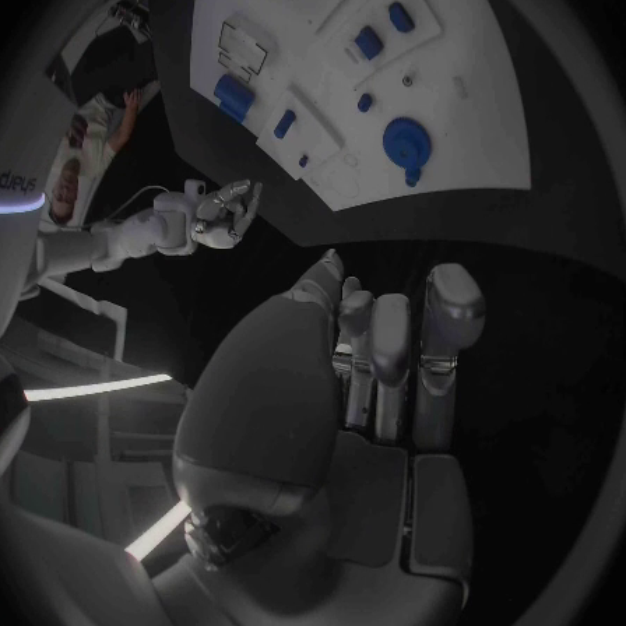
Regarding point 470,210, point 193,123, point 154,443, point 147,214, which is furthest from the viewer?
point 154,443

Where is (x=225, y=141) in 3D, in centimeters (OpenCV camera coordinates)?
(-20.6, -32.9, 35.4)

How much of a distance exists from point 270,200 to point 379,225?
13.22 inches

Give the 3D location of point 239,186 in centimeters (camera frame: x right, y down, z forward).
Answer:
(-12.0, -16.8, 27.3)

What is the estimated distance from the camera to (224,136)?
0.34 m

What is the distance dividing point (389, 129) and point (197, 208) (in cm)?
32.0

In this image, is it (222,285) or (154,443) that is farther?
(154,443)

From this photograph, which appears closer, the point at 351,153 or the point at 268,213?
the point at 351,153

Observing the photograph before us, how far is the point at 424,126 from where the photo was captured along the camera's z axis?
0.15 meters

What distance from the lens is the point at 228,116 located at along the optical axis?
0.28 metres

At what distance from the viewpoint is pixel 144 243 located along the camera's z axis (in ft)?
0.92

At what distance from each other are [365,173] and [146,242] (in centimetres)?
42.6

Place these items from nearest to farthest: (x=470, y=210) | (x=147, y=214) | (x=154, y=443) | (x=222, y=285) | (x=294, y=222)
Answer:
(x=470, y=210), (x=147, y=214), (x=294, y=222), (x=222, y=285), (x=154, y=443)

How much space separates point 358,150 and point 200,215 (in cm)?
28.2

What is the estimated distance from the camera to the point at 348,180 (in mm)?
311

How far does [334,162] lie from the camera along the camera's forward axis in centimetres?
28.8

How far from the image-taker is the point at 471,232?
0.23 meters

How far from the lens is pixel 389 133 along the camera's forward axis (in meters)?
0.18

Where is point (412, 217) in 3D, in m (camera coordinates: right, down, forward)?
(0.182, -0.139, 0.301)

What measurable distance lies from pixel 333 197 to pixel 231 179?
0.36 m

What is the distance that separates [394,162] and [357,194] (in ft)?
0.43

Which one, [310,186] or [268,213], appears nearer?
[310,186]

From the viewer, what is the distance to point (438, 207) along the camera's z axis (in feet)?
0.80
